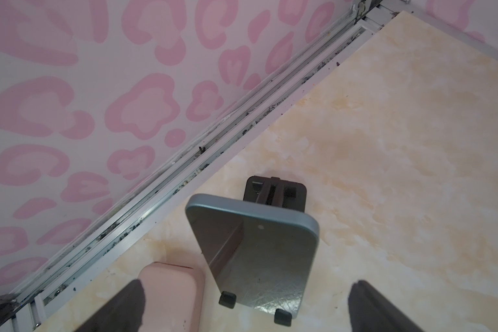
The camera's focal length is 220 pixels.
> From the camera's perspective, does the hand sit right or left of the rounded pink case at x=172, y=297?
right
> Horizontally in the image, is the rounded pink case at x=172, y=297 on the left or the right of the phone?
left
> Judging by depth from the camera, is the rounded pink case at x=172, y=297 closer or farther than the phone?
farther
